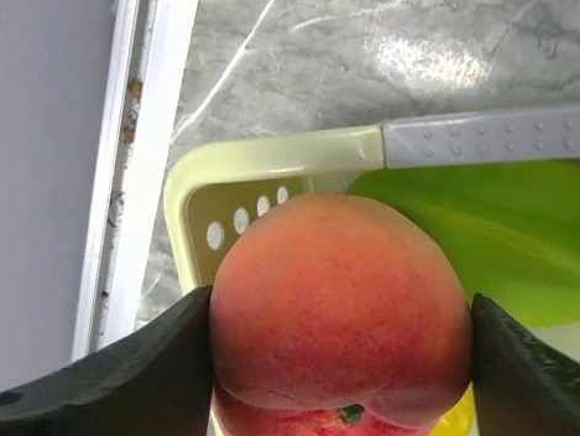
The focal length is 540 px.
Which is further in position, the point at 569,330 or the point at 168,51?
the point at 168,51

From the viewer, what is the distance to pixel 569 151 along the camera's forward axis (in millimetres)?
113

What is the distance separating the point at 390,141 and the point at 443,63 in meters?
0.08

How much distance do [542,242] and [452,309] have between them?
0.05 meters

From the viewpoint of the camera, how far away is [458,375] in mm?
118

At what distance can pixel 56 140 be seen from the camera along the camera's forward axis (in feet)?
0.93

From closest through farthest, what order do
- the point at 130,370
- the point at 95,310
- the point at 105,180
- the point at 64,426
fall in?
the point at 64,426 < the point at 130,370 < the point at 105,180 < the point at 95,310

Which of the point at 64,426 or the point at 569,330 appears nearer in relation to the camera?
the point at 64,426

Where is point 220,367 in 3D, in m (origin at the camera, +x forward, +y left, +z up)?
(0.122, 0.015, -0.033)

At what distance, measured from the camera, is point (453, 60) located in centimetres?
19.3

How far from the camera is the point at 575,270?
15.5 cm

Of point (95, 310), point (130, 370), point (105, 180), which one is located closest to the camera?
point (130, 370)

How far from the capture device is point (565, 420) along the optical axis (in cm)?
6.6

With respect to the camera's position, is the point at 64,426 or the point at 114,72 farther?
the point at 114,72

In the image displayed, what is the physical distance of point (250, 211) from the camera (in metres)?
0.18

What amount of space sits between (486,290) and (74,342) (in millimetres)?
259

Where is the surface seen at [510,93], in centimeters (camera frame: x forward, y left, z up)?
(18.8, -8.1, 4.6)

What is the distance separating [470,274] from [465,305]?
43mm

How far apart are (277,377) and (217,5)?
0.17 metres

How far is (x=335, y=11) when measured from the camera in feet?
0.68

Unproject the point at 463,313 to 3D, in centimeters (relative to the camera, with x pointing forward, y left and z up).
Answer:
(12.1, -4.1, -2.3)

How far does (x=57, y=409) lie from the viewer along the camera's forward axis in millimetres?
73

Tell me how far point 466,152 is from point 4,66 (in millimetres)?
205
